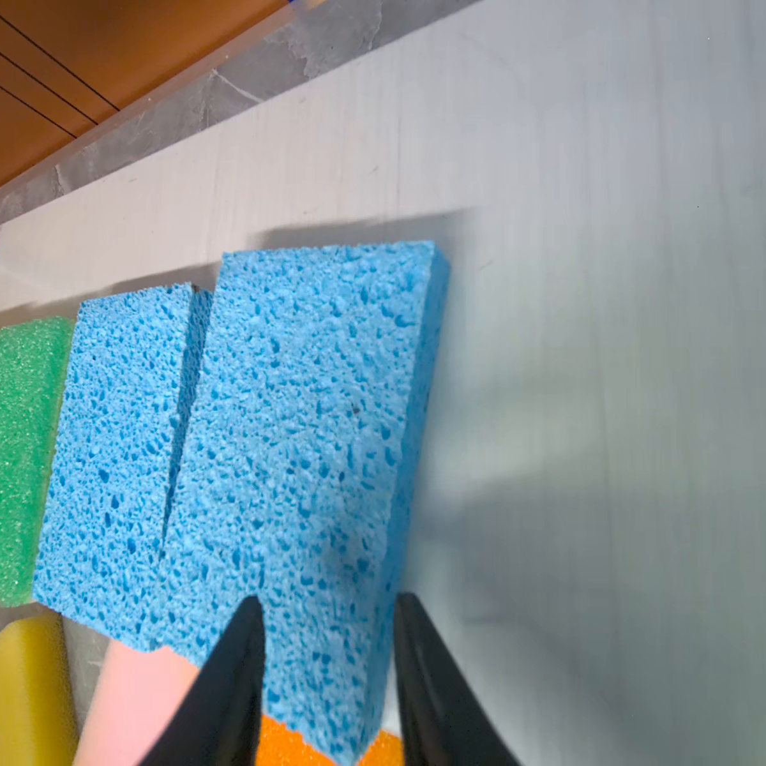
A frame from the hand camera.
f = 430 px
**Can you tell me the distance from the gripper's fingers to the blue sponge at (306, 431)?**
44 mm

